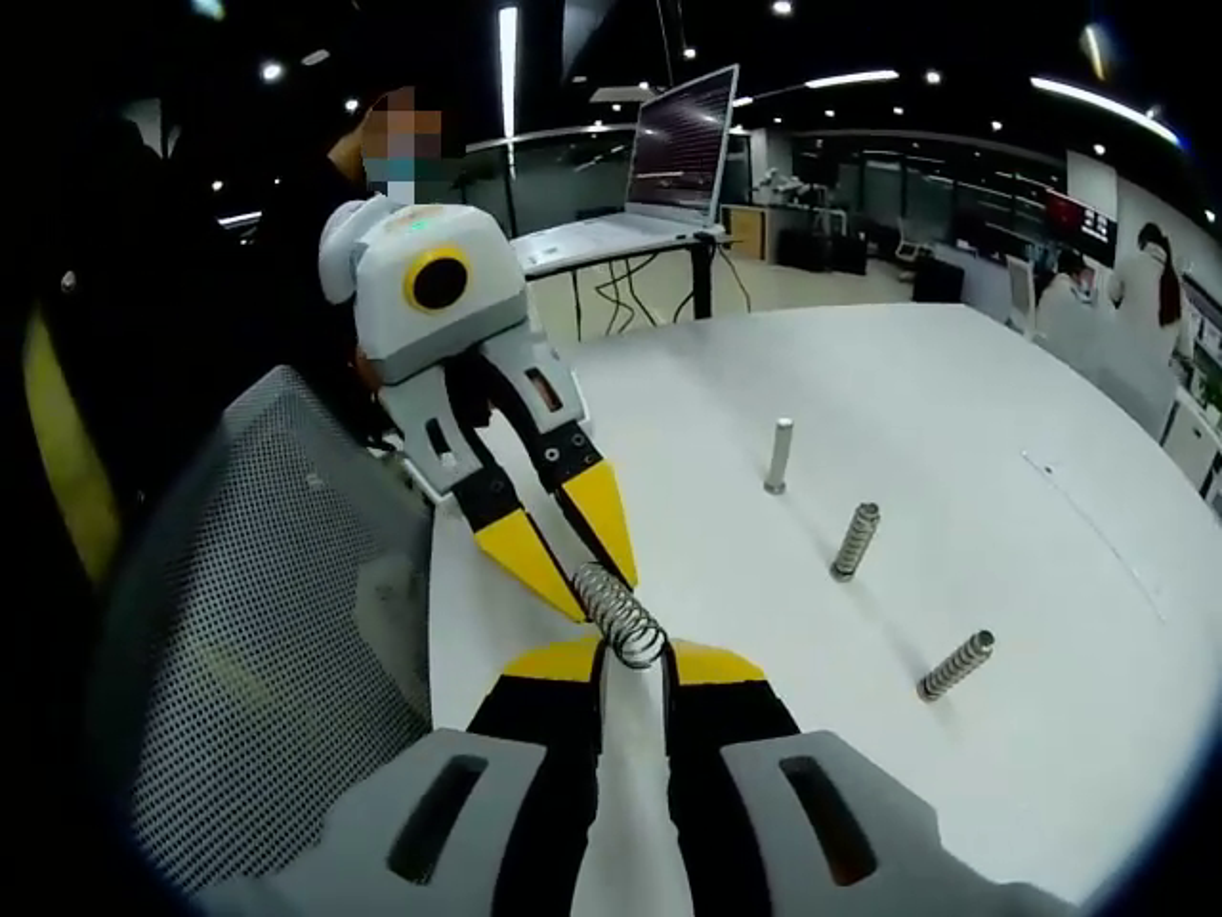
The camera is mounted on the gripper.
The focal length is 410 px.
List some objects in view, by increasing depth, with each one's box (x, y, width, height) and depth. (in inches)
metal rod: [831, 502, 49, 81], 7.7 in
metal rod: [764, 418, 30, 77], 11.2 in
silver laptop: [512, 65, 227, 210], 18.3 in
white office chair: [895, 218, 37, 63], 130.9 in
wooden cabinet: [722, 206, 46, 54], 166.3 in

